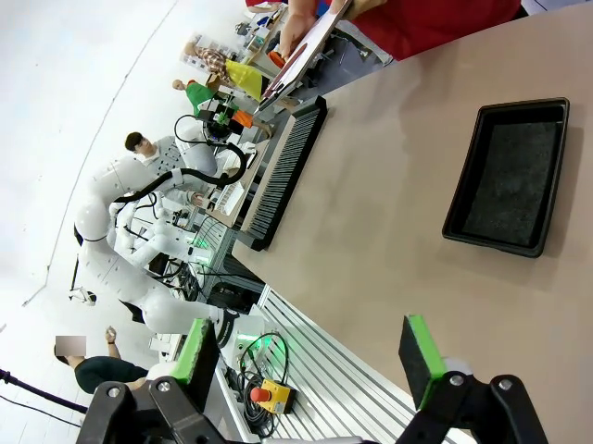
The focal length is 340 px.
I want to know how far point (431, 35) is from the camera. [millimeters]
609 millimeters
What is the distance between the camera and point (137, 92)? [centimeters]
449.4 centimeters
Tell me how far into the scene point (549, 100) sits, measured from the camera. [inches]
11.3 inches
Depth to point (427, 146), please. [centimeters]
50.2 centimeters
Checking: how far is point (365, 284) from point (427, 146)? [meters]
0.244 meters
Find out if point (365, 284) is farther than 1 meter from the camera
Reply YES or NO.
NO
